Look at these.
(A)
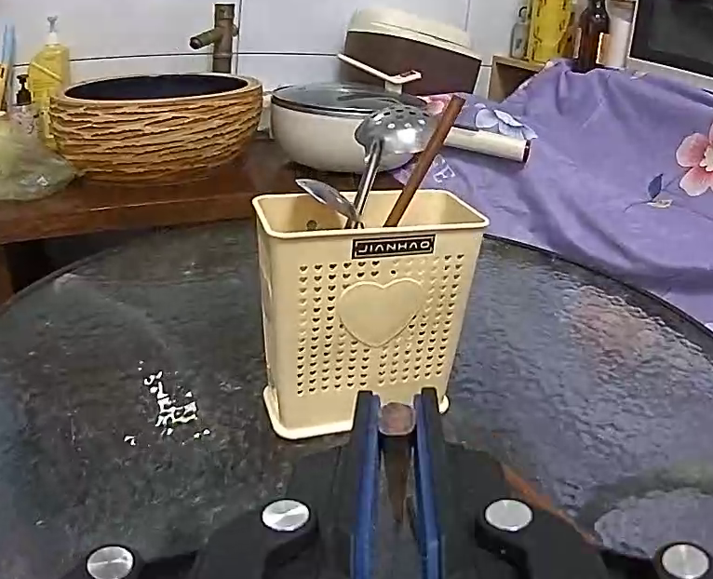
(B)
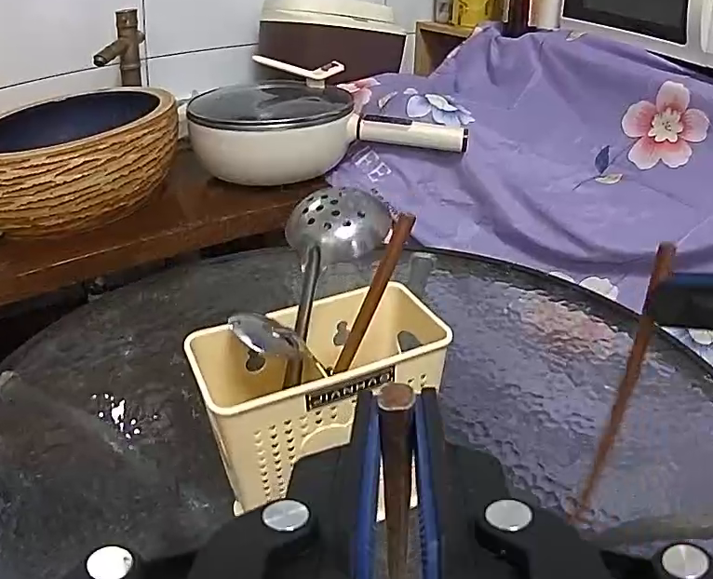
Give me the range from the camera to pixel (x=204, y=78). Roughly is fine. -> Approx. 1161 mm
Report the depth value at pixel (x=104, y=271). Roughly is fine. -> Approx. 751 mm
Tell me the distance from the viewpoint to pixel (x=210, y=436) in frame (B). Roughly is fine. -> Approx. 468 mm
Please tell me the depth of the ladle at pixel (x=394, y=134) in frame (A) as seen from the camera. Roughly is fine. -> Approx. 395 mm
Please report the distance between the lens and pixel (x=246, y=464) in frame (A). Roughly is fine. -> Approx. 372 mm
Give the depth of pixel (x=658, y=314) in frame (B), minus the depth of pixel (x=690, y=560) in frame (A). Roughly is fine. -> 138 mm
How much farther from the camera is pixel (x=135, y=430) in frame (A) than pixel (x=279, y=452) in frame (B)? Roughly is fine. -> 81 mm
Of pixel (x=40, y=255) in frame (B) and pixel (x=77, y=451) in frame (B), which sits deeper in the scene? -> Pixel (x=40, y=255) in frame (B)
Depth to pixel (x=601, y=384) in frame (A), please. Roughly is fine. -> Approx. 476 mm
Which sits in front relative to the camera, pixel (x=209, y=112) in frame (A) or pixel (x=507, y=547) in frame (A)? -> Pixel (x=507, y=547) in frame (A)
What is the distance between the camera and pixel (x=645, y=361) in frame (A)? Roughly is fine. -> Approx. 510 mm
